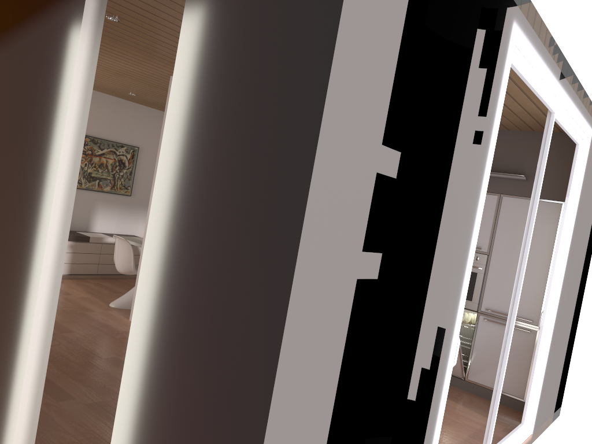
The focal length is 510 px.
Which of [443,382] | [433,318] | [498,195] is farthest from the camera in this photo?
[498,195]

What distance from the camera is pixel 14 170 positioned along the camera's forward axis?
2.58 metres

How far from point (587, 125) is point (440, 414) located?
2842mm

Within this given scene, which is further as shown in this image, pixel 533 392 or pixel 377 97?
pixel 533 392

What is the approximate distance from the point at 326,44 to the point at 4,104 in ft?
6.82

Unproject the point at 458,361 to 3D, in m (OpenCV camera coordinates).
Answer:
(1.63, 1.40, 5.16)

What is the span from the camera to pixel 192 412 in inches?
64.4

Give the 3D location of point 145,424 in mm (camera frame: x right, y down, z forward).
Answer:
(-520, 702, 1776)

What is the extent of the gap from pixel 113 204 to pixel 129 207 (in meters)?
0.29

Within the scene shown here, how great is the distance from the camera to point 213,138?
168 centimetres

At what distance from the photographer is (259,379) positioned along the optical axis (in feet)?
4.85

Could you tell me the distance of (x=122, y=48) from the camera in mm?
4680

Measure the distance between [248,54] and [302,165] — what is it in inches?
17.4

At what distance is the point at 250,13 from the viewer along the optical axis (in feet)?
5.33

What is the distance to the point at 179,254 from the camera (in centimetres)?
174

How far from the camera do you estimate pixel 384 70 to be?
1626 millimetres

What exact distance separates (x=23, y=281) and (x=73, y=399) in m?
1.45

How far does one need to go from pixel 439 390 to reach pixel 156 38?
11.1 ft

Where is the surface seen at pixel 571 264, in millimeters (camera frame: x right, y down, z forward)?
(2425, 374, 4513)

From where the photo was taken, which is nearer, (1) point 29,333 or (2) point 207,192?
(2) point 207,192

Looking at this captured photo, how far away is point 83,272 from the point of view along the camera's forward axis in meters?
7.29

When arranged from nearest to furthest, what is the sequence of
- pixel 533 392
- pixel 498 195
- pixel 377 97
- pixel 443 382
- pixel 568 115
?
pixel 377 97
pixel 443 382
pixel 568 115
pixel 533 392
pixel 498 195
